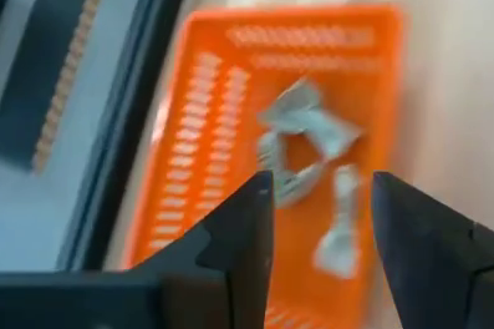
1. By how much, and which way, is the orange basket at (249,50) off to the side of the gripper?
My estimate is 1.2 inches left.
